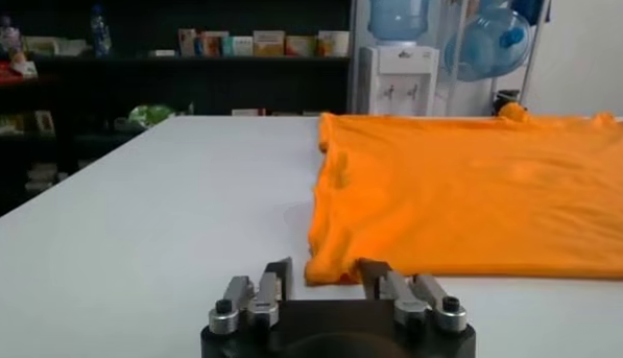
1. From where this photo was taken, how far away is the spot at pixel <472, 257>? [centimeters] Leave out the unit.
24.1
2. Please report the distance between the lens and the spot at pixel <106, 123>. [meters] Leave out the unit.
1.773
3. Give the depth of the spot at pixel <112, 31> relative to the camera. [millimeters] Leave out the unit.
1759
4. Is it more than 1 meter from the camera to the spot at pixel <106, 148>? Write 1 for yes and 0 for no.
1
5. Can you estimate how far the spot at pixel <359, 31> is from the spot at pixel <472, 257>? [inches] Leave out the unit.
64.6
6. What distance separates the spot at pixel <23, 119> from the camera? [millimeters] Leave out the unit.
1859
